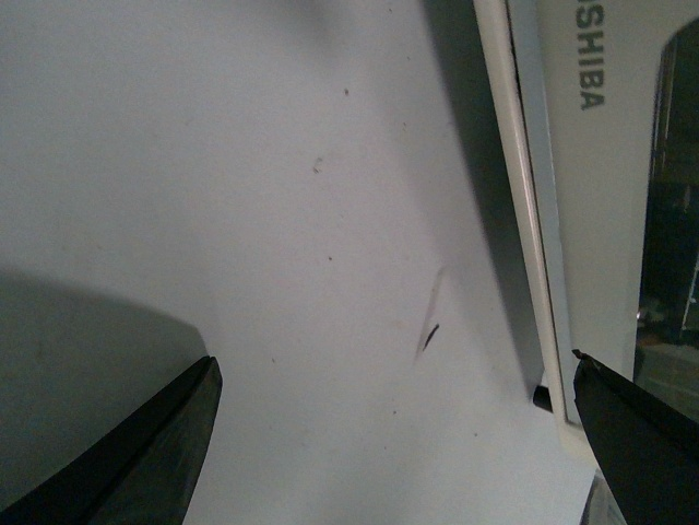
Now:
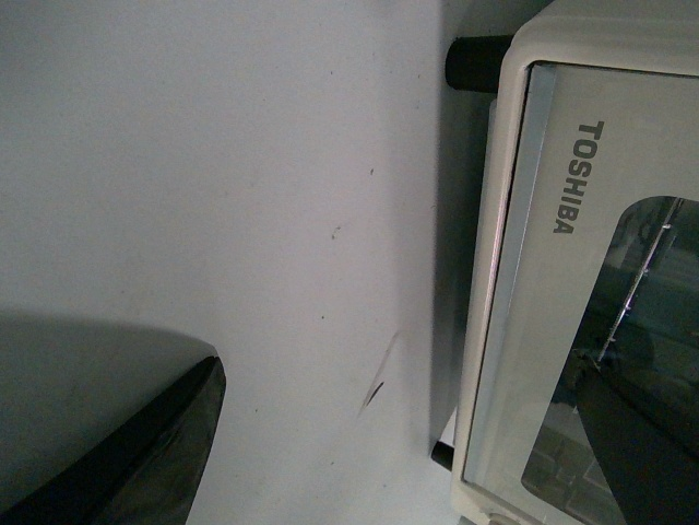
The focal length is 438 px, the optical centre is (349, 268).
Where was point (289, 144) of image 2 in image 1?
[221, 74]
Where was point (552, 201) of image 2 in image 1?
[568, 71]
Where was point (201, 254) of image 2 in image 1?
[147, 203]
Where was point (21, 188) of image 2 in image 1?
out of view
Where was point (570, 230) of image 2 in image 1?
[601, 100]
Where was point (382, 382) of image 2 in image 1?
[437, 324]
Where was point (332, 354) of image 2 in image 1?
[356, 298]
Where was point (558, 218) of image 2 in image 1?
[582, 89]
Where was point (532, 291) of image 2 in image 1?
[579, 189]
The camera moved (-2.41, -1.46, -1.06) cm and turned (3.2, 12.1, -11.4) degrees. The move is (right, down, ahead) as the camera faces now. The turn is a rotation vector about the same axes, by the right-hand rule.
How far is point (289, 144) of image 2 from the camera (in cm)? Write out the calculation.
Same point in image 1: (221, 74)
Lens distortion: small
Corrected for the turn = (221, 74) rotated by (-3.2, -12.1, 11.4) degrees = (160, 57)
Disparity in x = 160 - 289 = -129 px
Pixels from centre = 160 - 349 = -189 px
Depth = (focal length * move right - pixels from centre * move ahead) / disparity = (438 * (-2.41) - (-189) * (-1.06)) / (-129) = (-1055.58 - 200.34) / (-129) = -1255.92 / (-129) = 9.7 cm
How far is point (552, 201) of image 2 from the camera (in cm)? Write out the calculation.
Same point in image 1: (568, 71)
Lens distortion: small
Corrected for the turn = (568, 71) rotated by (-3.2, -12.1, 11.4) degrees = (487, 148)
Disparity in x = 487 - 552 = -65 px
Pixels from centre = 487 - 349 = 138 px
Depth = (focal length * move right - pixels from centre * move ahead) / disparity = (438 * (-2.41) - 138 * (-1.06)) / (-65) = (-1055.58 - (-146.28)) / (-65) = -909.3 / (-65) = 14.0 cm
